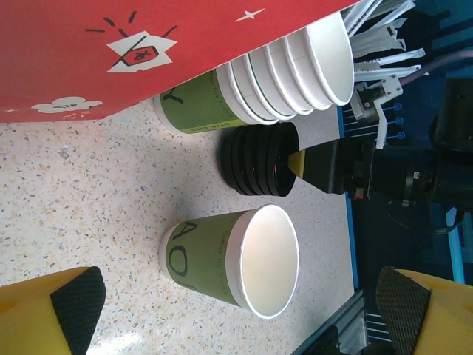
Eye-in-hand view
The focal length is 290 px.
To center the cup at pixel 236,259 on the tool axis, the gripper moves 0.003 m to the left and 0.069 m down.
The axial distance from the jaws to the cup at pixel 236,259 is 0.084 m.
